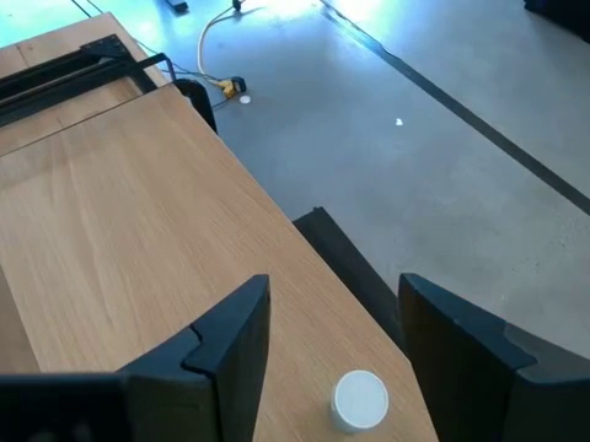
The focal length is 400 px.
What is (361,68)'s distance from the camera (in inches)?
79.34

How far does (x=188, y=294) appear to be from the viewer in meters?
0.286

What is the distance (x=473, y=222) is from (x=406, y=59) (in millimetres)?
1002

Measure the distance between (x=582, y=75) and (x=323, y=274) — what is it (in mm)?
2350

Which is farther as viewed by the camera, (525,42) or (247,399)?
(525,42)

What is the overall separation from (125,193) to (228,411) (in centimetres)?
30.2

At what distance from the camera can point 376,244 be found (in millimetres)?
1479

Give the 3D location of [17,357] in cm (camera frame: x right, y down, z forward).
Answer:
(-27.9, 13.8, 40.2)

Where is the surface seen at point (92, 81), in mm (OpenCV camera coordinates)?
(-309, -214, 612)

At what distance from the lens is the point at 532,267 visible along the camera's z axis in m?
1.418

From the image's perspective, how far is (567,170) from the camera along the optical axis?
64.97 inches

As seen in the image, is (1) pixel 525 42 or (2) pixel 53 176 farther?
(1) pixel 525 42

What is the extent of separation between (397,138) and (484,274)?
0.696 metres

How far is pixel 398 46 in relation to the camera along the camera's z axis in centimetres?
211.0

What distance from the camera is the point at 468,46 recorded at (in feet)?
6.905

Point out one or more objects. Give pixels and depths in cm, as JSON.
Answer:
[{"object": "white-capped bottle", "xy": [360, 399], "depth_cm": 18.9}]

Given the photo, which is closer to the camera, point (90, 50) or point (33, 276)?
point (33, 276)

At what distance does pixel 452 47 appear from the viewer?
2.099 m
